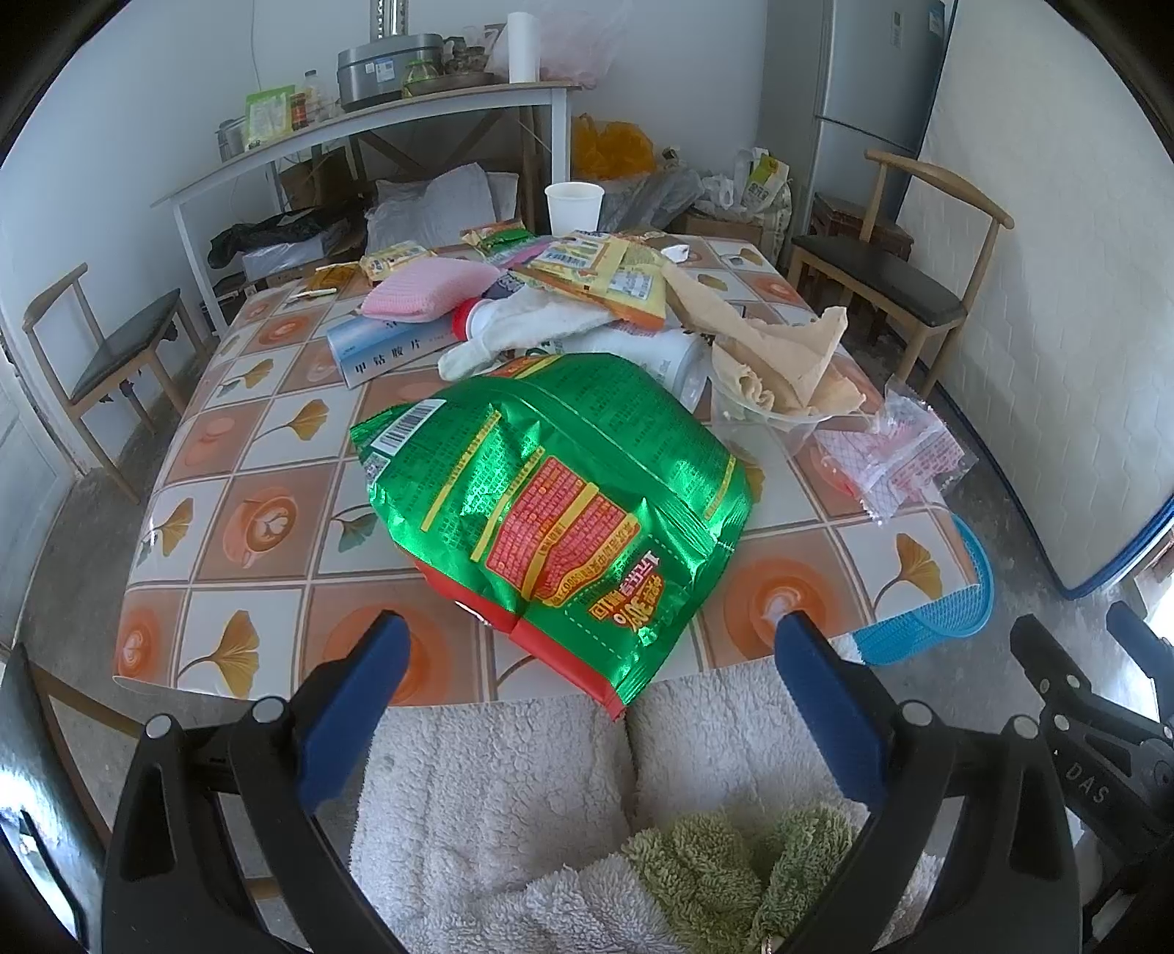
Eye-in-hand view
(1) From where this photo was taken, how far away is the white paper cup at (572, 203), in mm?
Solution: 462 millimeters.
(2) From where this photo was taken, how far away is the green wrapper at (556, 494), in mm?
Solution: 200 millimeters.
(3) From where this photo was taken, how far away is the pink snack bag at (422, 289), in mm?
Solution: 320 millimeters.
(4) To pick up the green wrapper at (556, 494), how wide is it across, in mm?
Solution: About 166 millimeters.
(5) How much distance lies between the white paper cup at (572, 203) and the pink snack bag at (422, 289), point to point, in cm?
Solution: Estimated: 26.0 centimeters.
